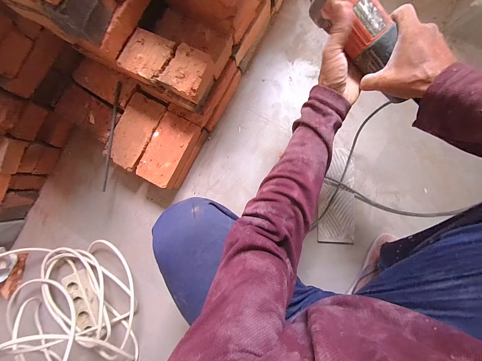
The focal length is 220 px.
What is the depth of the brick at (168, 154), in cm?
60.2
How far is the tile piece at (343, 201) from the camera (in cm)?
61.6
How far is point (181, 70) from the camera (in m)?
0.477
